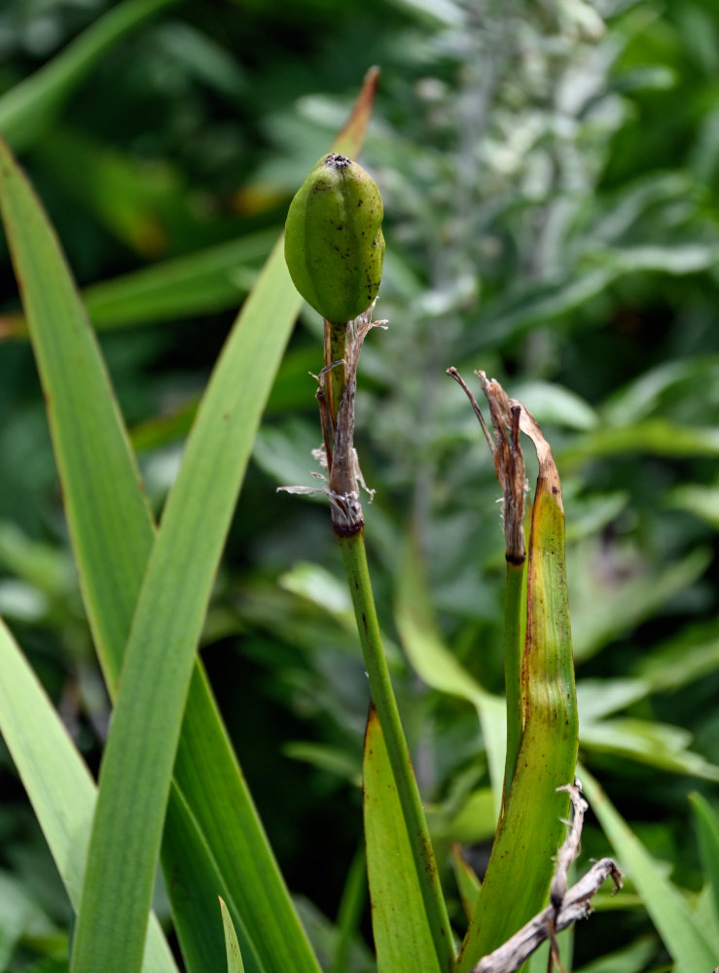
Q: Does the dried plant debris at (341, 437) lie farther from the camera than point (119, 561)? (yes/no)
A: No.
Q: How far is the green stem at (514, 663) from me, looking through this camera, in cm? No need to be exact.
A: It's about 36 centimeters away.
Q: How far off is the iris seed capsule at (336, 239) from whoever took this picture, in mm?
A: Its depth is about 323 millimeters.
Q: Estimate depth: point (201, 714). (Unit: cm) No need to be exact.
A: It's about 44 centimeters away.
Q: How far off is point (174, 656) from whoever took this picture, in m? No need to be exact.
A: That's 0.42 meters.
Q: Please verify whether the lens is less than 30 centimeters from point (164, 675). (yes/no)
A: No.
